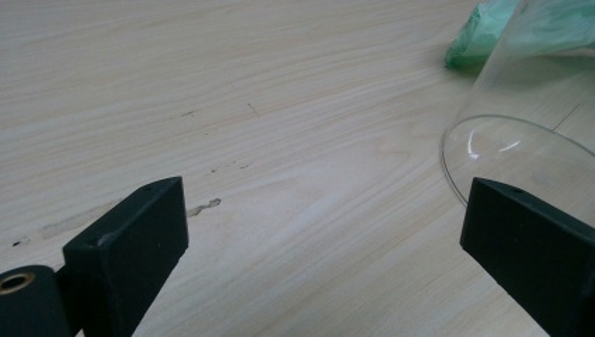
the spot at pixel x=110, y=308 depth from viewpoint = 60 mm
camera-nearest of the spot at pixel x=163, y=223 and the spot at pixel x=303, y=134 = the spot at pixel x=163, y=223
est. distance the spot at pixel x=212, y=253 to the spot at pixel x=77, y=163 = 106 mm
depth reading for the spot at pixel x=222, y=302 = 143 mm
straight-line distance the spot at pixel x=163, y=223 to the spot at pixel x=222, y=302 = 81 mm
the spot at pixel x=150, y=280 camera depth = 73 mm
